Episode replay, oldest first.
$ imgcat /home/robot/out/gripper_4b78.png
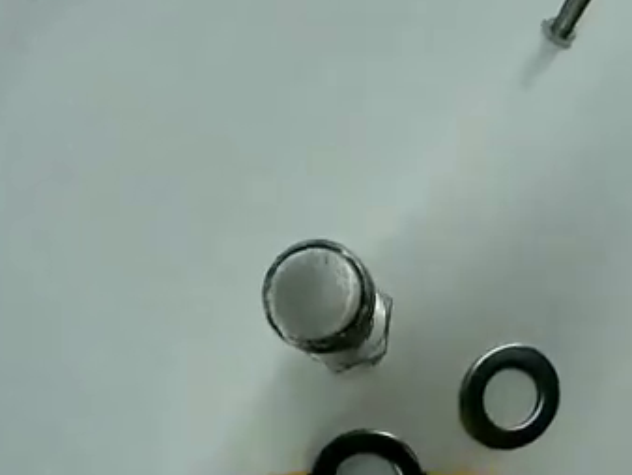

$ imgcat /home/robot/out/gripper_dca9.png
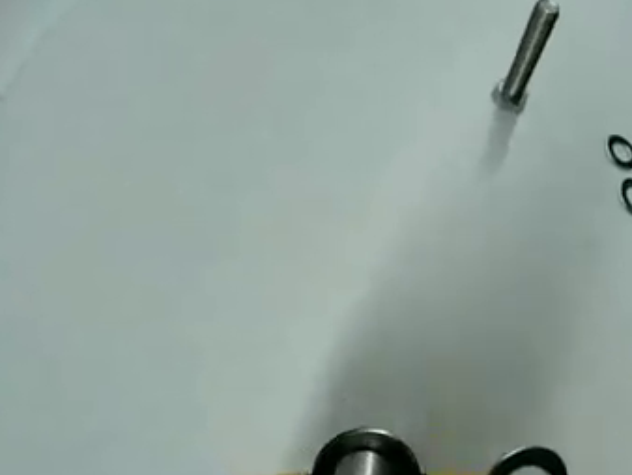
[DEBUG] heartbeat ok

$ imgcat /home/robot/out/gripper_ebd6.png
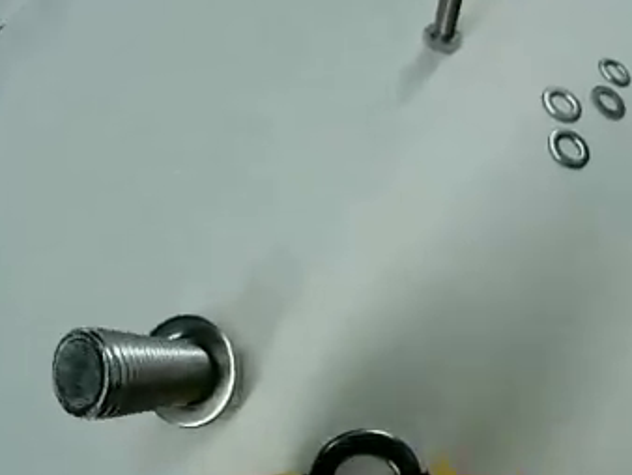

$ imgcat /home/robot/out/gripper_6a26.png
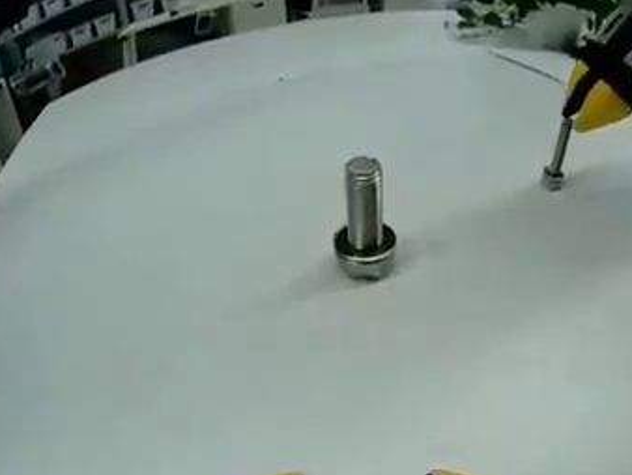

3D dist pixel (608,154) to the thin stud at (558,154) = 6 inches
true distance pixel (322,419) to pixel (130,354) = 5 inches
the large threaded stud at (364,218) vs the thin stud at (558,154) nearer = the large threaded stud
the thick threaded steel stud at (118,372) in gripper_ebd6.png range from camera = 3 inches
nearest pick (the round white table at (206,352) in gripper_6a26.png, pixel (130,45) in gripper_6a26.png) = the round white table at (206,352) in gripper_6a26.png
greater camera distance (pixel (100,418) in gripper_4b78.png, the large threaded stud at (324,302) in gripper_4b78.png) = pixel (100,418) in gripper_4b78.png
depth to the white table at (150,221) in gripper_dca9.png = 7 inches
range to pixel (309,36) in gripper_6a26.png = 33 inches
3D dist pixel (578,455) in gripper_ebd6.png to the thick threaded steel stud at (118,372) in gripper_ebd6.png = 6 inches
